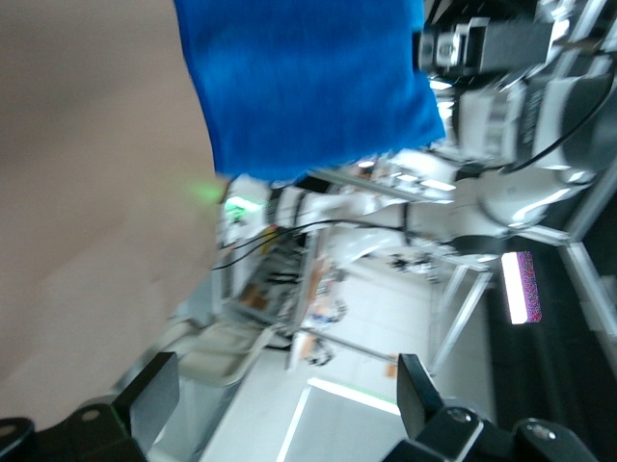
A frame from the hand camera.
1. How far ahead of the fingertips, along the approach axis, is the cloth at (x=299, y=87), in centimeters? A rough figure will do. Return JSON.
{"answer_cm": 11}
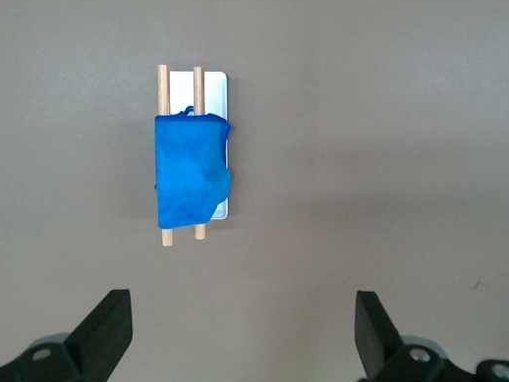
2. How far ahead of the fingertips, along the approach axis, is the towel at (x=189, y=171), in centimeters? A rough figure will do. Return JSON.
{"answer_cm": 35}
